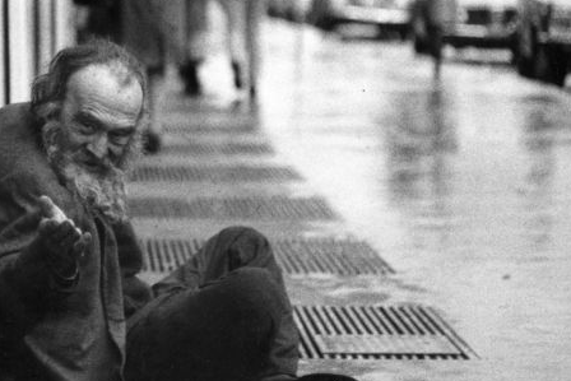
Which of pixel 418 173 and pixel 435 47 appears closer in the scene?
pixel 418 173

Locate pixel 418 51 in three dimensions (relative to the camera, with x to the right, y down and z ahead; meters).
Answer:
(1.93, -2.01, 30.55)

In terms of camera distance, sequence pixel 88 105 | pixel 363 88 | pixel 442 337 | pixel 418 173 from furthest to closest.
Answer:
1. pixel 363 88
2. pixel 418 173
3. pixel 442 337
4. pixel 88 105

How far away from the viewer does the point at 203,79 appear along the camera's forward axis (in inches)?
823

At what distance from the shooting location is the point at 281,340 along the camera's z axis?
193 inches

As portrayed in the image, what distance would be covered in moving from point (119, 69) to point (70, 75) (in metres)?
0.11

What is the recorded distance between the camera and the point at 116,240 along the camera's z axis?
5.04 m

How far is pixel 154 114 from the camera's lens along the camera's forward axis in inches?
476

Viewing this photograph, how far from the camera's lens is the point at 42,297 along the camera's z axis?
444cm

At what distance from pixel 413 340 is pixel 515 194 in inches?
165

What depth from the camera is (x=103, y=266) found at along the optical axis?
4699 mm

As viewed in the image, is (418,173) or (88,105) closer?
(88,105)

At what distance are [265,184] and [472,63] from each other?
1680 cm

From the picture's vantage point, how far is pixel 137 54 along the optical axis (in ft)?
38.2

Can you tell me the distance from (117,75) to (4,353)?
660mm

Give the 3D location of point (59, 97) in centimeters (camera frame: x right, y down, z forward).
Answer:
(-50, -21, 464)

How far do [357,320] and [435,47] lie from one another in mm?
16826

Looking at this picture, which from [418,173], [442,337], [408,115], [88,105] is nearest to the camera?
[88,105]

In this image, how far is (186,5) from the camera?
645 inches

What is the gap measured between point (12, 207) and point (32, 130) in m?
0.18

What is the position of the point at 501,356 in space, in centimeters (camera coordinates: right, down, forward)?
(62, 47, 606)

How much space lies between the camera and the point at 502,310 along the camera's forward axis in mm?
6879

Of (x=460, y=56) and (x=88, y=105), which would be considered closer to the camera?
(x=88, y=105)
